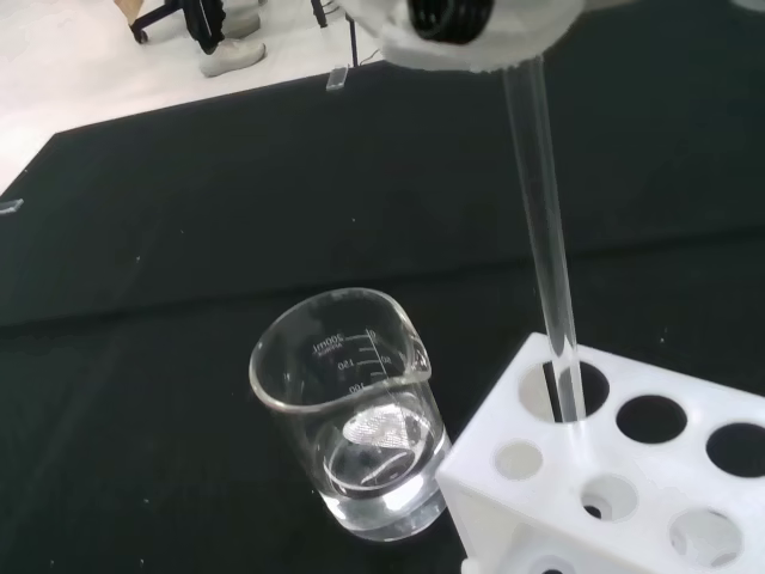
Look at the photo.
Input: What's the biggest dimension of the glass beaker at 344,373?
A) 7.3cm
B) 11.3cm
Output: B) 11.3cm
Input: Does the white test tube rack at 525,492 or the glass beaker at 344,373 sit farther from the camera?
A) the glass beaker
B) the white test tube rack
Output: A) the glass beaker
